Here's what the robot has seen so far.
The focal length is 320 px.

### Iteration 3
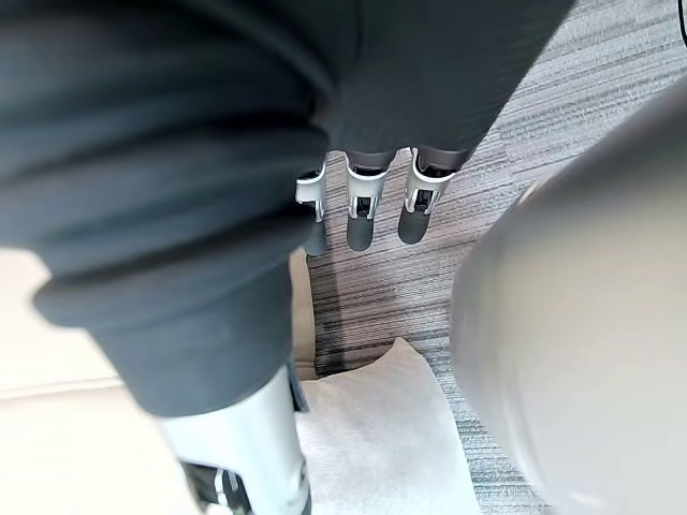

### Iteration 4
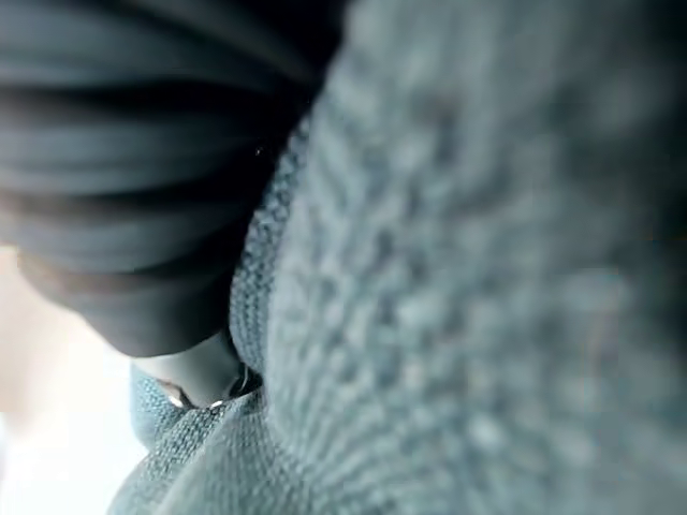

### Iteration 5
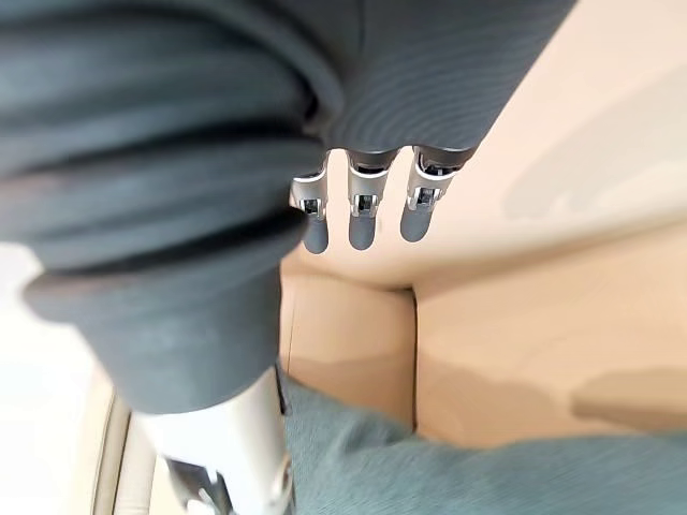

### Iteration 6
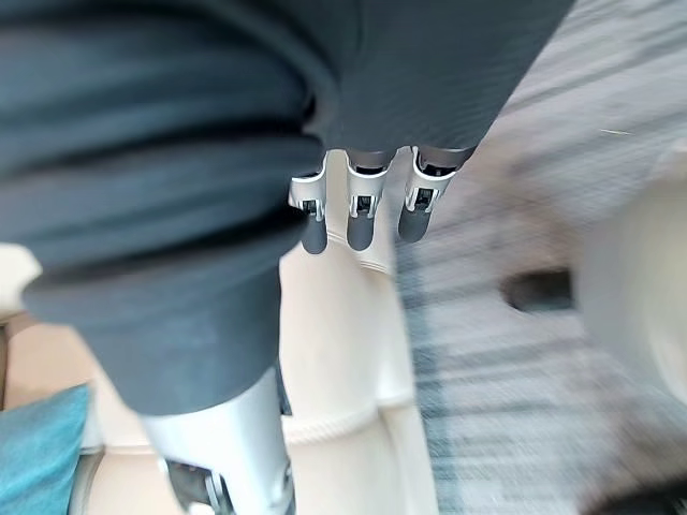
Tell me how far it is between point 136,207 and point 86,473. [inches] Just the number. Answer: 19.9
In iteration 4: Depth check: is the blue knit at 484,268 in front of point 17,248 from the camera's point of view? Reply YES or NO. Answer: YES
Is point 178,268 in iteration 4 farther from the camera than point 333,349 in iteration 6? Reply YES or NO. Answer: NO
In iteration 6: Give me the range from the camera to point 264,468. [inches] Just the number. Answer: 2.6
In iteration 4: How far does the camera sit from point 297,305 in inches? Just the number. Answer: 2.1
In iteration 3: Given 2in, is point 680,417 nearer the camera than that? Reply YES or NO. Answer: NO
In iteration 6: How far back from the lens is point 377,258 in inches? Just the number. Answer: 21.4
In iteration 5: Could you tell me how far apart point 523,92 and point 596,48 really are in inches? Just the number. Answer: 1.8
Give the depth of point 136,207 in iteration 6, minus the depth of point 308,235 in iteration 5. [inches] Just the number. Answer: -4.4
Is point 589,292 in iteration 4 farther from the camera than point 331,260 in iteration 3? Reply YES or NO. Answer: NO
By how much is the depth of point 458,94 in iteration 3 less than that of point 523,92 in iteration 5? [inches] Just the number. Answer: 6.7
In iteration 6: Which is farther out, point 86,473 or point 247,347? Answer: point 86,473
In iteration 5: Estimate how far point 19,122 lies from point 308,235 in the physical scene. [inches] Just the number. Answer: 4.7
